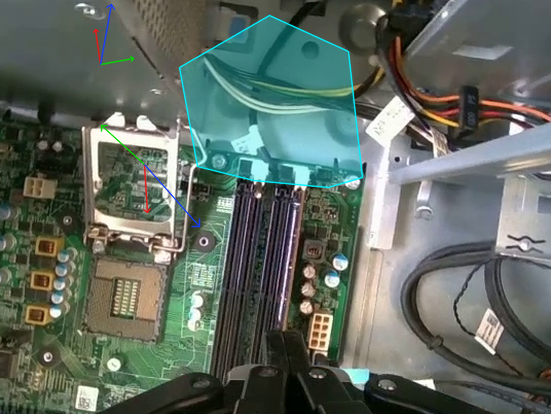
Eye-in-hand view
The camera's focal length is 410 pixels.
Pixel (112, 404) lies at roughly 21.2 cm from the camera.
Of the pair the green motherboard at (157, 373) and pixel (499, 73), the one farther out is the green motherboard at (157, 373).
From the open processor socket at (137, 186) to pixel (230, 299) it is 7.8 cm.
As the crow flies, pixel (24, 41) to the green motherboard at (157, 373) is 17.0 cm.
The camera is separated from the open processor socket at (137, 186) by 21.6 cm.
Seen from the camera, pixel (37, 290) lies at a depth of 21.1 cm.
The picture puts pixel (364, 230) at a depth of 23.0 cm.
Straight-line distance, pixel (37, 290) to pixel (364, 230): 18.2 cm.
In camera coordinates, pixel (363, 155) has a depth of 23.1 cm.
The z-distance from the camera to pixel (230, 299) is 21.1 cm.
